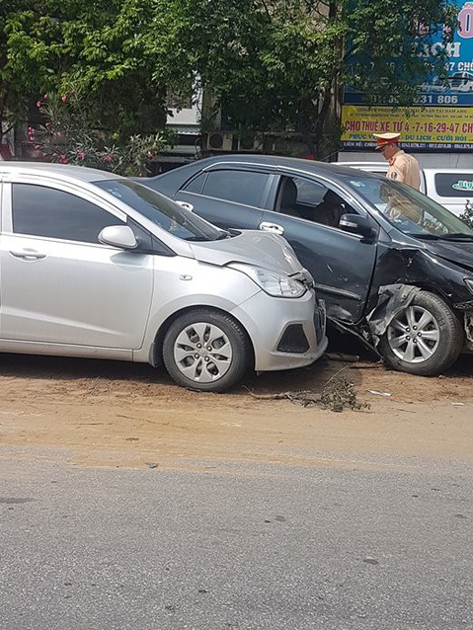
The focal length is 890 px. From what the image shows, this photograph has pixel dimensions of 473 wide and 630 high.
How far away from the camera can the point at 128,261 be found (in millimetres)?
6705

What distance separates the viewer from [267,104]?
2323 cm

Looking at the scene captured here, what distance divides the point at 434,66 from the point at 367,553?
21378 mm

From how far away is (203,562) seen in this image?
3835 millimetres

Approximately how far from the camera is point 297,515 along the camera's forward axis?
172 inches

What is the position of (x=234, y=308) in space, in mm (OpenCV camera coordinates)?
(-14, -47, 6483)

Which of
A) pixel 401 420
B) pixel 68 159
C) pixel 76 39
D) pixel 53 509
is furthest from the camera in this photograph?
pixel 76 39

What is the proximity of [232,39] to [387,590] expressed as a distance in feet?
65.7

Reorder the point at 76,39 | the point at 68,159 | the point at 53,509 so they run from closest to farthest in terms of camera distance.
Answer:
the point at 53,509 < the point at 68,159 < the point at 76,39

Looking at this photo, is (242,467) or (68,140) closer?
(242,467)

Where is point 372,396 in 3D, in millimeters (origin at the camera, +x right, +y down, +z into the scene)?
(1053, 628, 6877)

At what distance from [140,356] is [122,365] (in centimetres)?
82

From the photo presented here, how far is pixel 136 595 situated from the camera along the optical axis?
3535mm

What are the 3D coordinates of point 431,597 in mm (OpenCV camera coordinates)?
(764, 1109, 3525)

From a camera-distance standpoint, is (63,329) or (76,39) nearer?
(63,329)

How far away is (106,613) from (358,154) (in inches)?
877

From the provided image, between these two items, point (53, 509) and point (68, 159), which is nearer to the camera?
point (53, 509)

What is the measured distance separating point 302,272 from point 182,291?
111 centimetres

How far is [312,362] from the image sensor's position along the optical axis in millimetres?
7018

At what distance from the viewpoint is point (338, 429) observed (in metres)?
5.93

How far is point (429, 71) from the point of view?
2323 centimetres

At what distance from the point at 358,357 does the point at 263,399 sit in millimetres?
1722

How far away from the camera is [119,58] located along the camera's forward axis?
875 inches
